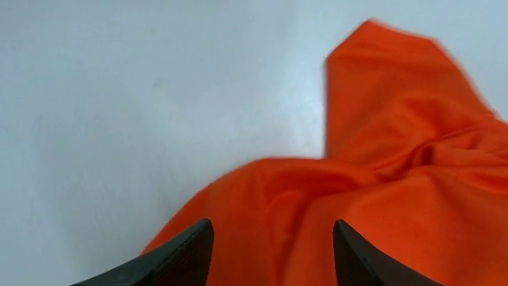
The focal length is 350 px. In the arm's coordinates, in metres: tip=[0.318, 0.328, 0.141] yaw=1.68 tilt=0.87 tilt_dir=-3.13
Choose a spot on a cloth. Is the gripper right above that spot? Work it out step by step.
Cloth: pixel (443, 185)
Spot straight below the gripper: (260, 208)
Gap right in the picture ~ 0.126 m
Gap up in the picture ~ 0.018 m
Picture right, in the arm's axes = (cos(yaw), sin(yaw)) = (cos(1.68), sin(1.68)) = (-0.109, 0.994)
Picture up, in the arm's axes = (-sin(yaw), cos(yaw)) = (-0.994, -0.109)
Move = gap right * picture right + gap up * picture up = 0.126 * (-0.109, 0.994) + 0.018 * (-0.994, -0.109) = (-0.032, 0.123) m
Target = tip + move = (0.318, 0.328) + (-0.032, 0.123) = (0.286, 0.451) m
Distance to move = sqrt((-0.032)**2 + 0.123**2) = 0.127 m
Lined up (within 0.02 m)? 0.127 >= 0.02, so no
